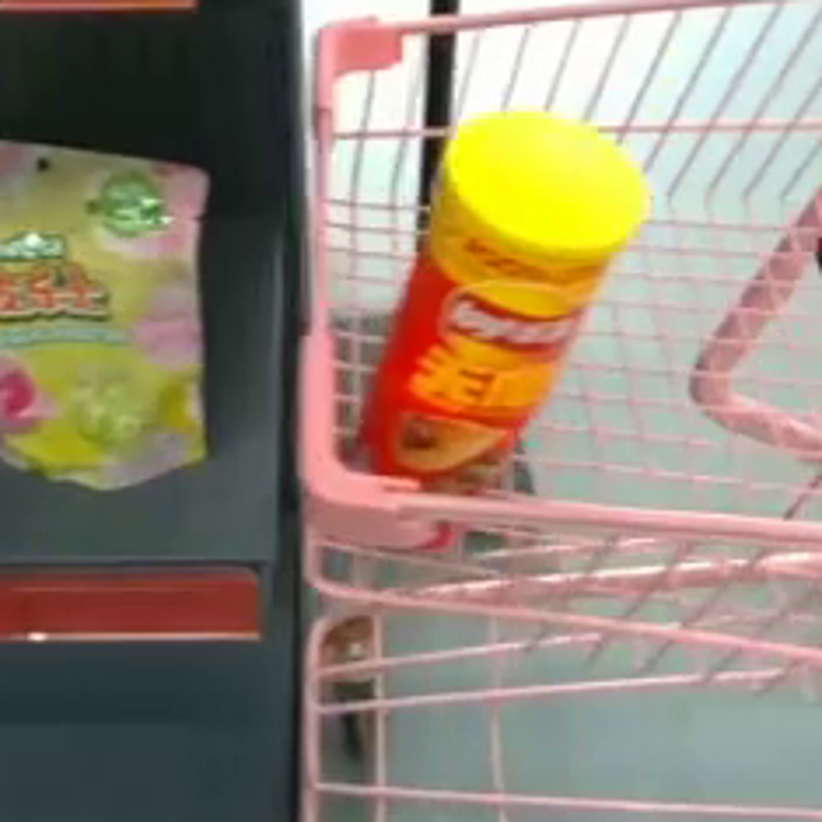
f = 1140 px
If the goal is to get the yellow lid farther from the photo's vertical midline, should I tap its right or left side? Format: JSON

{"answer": "left"}

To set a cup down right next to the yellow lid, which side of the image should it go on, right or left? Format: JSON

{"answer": "right"}

